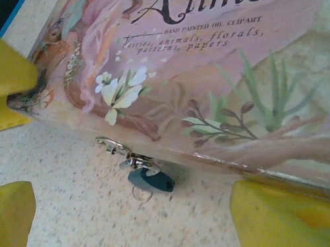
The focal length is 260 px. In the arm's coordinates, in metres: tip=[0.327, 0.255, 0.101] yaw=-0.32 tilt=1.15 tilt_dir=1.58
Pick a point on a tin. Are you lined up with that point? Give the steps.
Tin: at (213, 36)
Spot straight below the gripper: (219, 223)
Gap right in the image ≈ 0.040 m (measured parallel to the ground, though from here the point appears left of the landing spot)
Gap up in the image ≈ 0.058 m
Image right, in the arm's axes = (cos(yaw), sin(yaw)) = (cos(-0.32), sin(-0.32)) = (0.949, -0.315)
Image up, in the arm's axes = (-sin(yaw), cos(yaw)) = (0.315, 0.949)
Move = gap right × image right + gap up × image up = 0.040 × (0.949, -0.315) + 0.058 × (0.315, 0.949) = (0.056, 0.042) m
New position = tip + move = (0.327, 0.255) + (0.056, 0.042) = (0.383, 0.297) m
Distance to move = √(0.056² + 0.042²) = 0.070 m
Lined up (within 0.02 m)? 0.070 ≥ 0.02, so no
